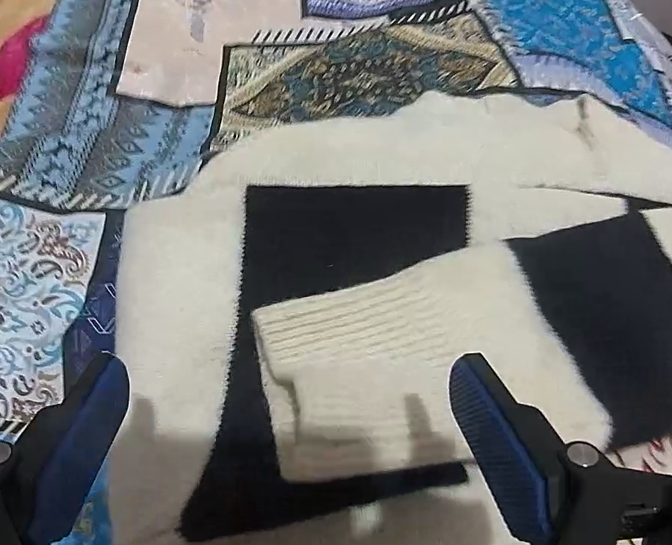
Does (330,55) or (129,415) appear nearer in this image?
(129,415)

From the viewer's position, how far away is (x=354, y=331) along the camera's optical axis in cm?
17.4

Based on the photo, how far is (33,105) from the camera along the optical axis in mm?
297

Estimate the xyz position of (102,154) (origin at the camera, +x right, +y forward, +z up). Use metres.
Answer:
(-0.166, 0.291, 0.083)

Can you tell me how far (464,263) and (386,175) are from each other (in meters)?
0.060

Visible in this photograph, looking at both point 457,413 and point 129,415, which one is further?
point 129,415

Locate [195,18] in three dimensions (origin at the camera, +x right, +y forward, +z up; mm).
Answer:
(-134, 385, 249)

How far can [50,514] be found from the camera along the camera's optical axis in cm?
6.2

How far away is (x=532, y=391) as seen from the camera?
16.7 centimetres

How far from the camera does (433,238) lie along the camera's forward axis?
20.1 cm

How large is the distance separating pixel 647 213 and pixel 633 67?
0.346 m

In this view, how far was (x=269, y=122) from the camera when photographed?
0.322 m

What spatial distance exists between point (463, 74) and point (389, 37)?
9.0 cm

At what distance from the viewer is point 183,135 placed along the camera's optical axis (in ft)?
1.082

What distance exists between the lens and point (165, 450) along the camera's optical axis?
150mm

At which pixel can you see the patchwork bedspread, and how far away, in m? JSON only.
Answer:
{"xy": [213, 3], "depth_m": 0.389}

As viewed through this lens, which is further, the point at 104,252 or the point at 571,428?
the point at 104,252

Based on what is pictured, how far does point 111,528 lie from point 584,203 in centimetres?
26.5
